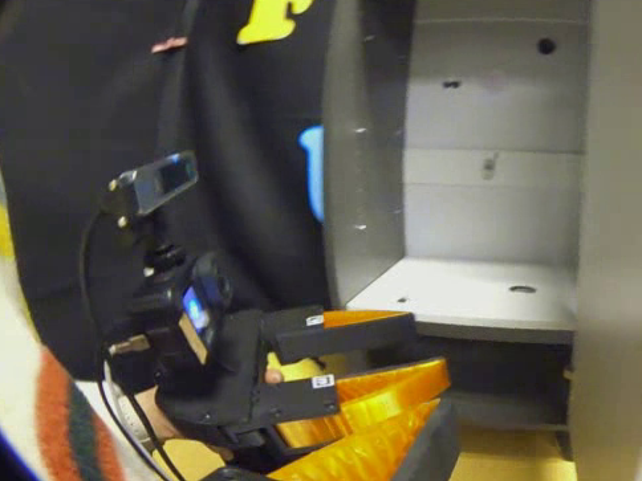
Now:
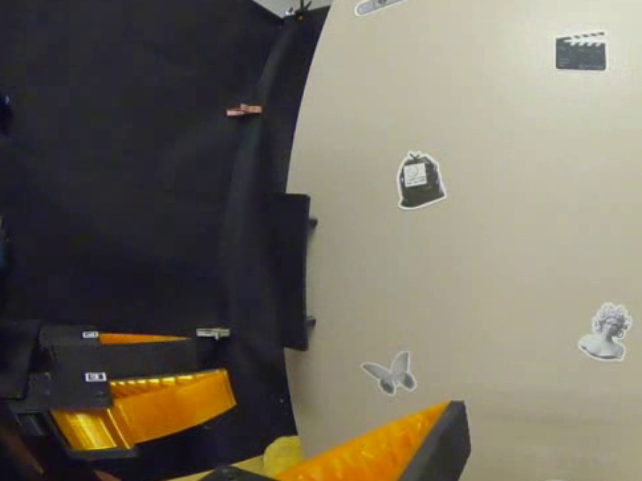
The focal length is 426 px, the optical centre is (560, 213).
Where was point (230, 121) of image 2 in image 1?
[156, 57]
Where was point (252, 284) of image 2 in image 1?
[200, 214]
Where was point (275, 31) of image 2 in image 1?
out of view
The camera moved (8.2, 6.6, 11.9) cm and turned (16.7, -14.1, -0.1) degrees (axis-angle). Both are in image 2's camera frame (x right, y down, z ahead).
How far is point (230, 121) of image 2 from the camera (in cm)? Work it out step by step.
Same point in image 1: (156, 57)
Lens distortion: too large to triangulate
Depth ≈ 98.2 cm
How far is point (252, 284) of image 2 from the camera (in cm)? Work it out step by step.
Same point in image 1: (200, 214)
Lens distortion: too large to triangulate
Depth ≈ 93.4 cm
